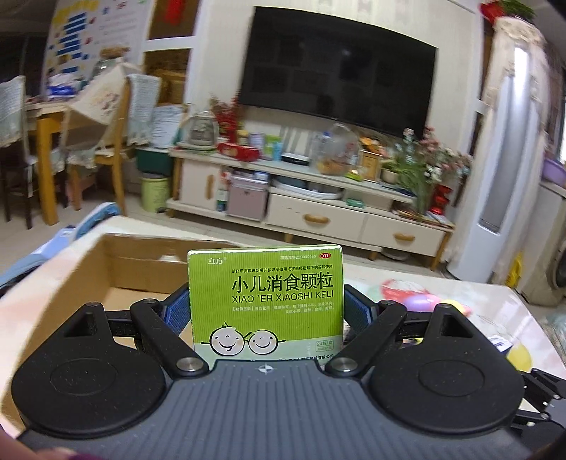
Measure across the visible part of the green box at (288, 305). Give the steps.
True size ≈ 7.1 cm
Endpoints: (190, 309), (343, 303)
Size in the image = √((343 − 190)² + (309 − 303)²) = 153 px
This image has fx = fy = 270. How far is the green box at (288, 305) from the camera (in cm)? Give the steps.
Depth = focal length × true size / size in the image = 270 × 7.1 / 153 = 12.5 cm
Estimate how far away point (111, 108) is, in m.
1.087
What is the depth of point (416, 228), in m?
1.296
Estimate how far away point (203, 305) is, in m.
0.115
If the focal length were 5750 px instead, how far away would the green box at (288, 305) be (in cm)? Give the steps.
Depth = focal length × true size / size in the image = 5750 × 7.1 / 153 = 266.8 cm
